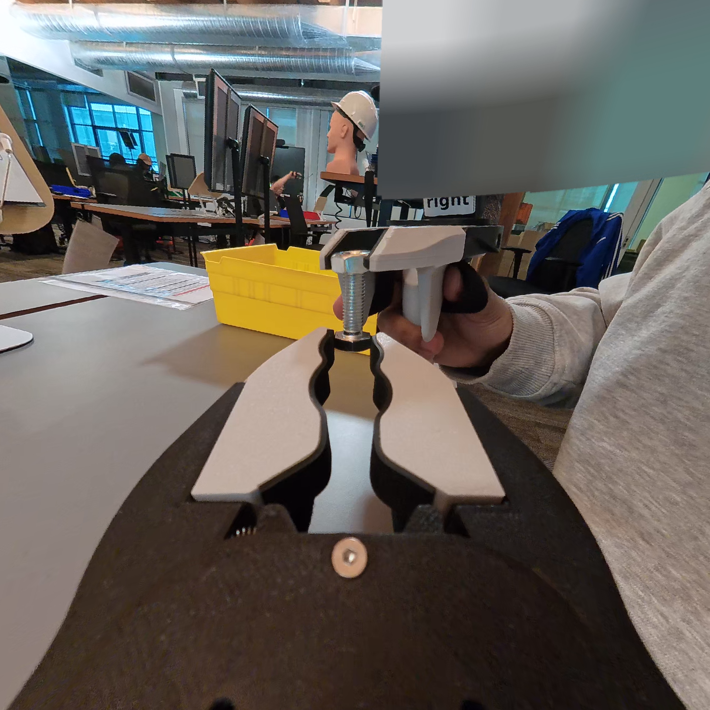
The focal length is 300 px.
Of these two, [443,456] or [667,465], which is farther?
[667,465]

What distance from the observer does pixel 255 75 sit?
4.777 m

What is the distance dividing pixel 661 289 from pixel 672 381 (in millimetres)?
74

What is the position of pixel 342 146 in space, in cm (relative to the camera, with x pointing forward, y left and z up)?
(160.6, 6.9, 112.4)

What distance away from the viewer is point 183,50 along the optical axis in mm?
4572

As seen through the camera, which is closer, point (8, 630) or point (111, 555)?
point (111, 555)

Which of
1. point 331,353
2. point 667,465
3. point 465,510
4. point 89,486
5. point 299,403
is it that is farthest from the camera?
point 89,486

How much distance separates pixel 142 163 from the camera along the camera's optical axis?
320.5cm

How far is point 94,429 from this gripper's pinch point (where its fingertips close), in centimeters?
23.4

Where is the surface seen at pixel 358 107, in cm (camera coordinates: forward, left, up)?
(151.5, -2.0, 126.1)

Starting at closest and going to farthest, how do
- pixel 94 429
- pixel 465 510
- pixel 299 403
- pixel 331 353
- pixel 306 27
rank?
1. pixel 465 510
2. pixel 299 403
3. pixel 331 353
4. pixel 94 429
5. pixel 306 27

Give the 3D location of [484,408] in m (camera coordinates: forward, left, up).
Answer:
(0.085, -0.037, -0.015)

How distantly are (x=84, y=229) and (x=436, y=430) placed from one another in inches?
113.54

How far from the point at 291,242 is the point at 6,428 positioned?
361.0cm

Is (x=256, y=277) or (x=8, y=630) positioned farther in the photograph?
(x=256, y=277)

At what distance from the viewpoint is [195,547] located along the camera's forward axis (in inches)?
2.17

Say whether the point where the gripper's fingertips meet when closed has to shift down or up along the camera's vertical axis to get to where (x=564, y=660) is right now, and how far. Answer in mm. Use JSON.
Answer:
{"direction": "down", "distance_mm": 50}

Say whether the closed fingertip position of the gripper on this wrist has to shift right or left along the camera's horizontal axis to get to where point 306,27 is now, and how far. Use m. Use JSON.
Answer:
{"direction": "left", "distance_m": 0.601}

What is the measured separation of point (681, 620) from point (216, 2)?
6783 millimetres

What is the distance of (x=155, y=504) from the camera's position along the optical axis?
6.2 centimetres

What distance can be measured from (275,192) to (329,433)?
12.871 feet

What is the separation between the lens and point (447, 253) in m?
0.139

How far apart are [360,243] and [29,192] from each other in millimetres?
400

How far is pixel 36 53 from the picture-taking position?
4.710m

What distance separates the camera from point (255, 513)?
63 mm

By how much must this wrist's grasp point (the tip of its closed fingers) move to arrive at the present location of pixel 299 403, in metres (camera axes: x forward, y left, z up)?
(-0.057, 0.015, -0.024)

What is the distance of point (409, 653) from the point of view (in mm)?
40
